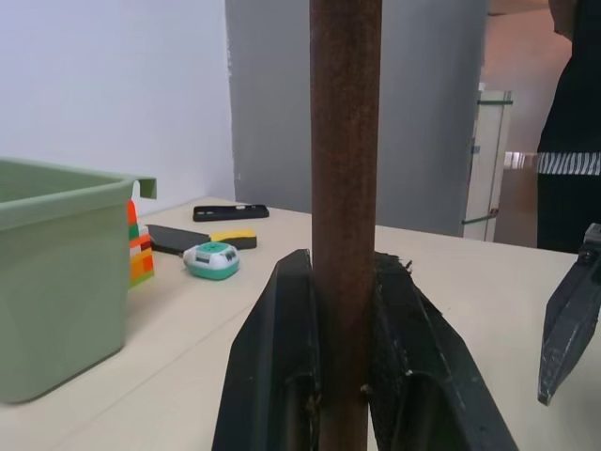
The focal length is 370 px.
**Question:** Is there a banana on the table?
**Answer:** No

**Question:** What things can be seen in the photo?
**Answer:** A green bin, a brown pole, black gripper fingers, a teal and white gadget, a yellow and black object, colourful blocks, a black bar and a person

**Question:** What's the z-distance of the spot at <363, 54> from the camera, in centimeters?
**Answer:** 6.3 cm.

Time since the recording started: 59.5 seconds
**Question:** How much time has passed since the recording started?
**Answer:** 59.5 seconds

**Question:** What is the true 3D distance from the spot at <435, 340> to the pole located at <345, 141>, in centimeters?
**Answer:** 3.7 cm.

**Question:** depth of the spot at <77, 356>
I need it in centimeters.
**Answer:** 26.9 cm.

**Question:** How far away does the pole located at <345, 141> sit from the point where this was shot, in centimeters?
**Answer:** 6.5 cm.

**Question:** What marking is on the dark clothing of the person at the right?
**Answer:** A band of white stripes

